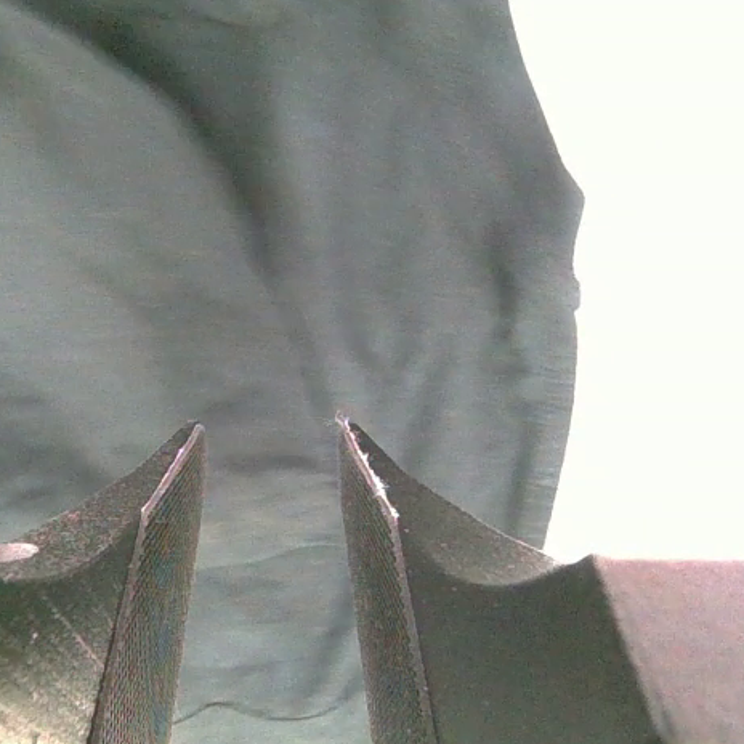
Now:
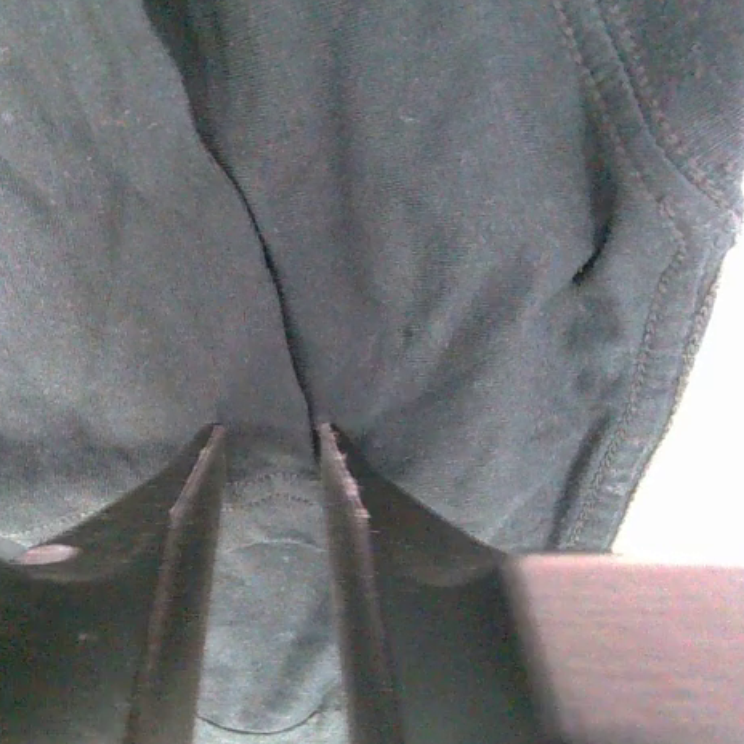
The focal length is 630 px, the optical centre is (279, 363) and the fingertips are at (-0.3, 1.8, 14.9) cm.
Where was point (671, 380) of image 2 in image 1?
[565, 400]
